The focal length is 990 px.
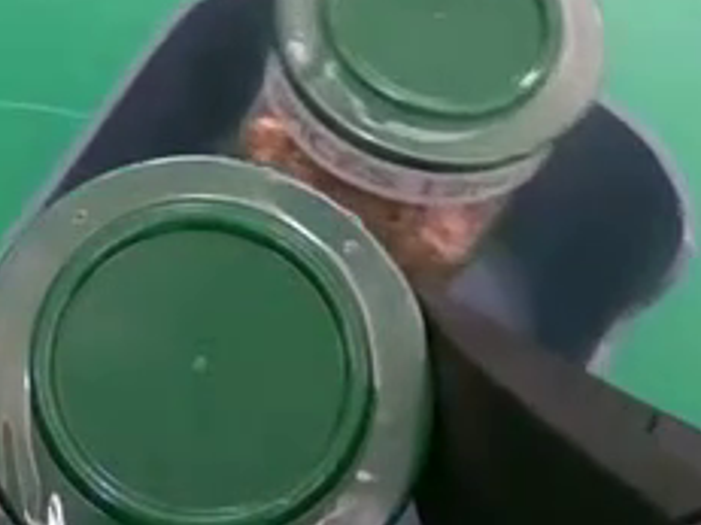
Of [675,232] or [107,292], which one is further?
[675,232]

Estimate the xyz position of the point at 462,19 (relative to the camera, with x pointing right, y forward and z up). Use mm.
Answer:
(15, 145, 34)

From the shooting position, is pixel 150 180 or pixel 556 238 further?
pixel 556 238

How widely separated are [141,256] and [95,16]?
7.22 inches

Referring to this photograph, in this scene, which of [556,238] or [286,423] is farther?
[556,238]

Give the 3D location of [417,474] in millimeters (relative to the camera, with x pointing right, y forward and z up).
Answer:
(6, 98, -20)

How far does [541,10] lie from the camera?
14.7cm

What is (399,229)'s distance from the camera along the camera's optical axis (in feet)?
0.49

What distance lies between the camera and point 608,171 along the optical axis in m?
0.20

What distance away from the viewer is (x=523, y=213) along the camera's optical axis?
22.2 centimetres

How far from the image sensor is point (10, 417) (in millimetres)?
90

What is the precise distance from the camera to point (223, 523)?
9.1 centimetres

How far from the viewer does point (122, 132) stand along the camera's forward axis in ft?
0.62

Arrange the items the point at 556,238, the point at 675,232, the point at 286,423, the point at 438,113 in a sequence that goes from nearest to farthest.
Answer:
the point at 286,423
the point at 438,113
the point at 675,232
the point at 556,238

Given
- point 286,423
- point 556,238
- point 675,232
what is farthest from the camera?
point 556,238

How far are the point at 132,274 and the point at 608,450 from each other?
0.04 metres

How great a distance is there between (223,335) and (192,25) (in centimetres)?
11.3

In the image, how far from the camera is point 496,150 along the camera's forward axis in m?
0.14

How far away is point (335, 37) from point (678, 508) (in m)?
0.09

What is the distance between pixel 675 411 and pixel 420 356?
164 mm

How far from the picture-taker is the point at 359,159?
0.463 ft

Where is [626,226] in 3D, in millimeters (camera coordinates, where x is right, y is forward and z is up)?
(50, 202, 7)
